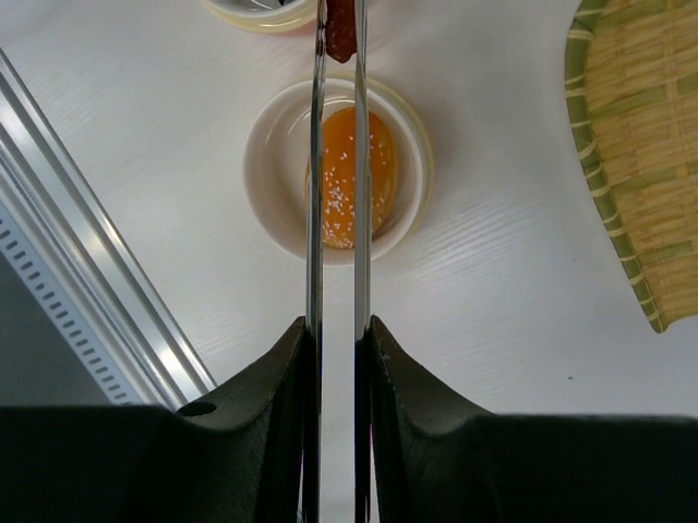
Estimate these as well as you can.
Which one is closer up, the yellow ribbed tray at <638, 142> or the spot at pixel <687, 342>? the yellow ribbed tray at <638, 142>
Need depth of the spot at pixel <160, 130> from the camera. approx. 31.8 cm
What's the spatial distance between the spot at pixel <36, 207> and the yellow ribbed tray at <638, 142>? approx. 45.6 cm
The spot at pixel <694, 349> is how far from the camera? approx. 28.7 cm
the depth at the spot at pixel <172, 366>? approx. 40.4 cm
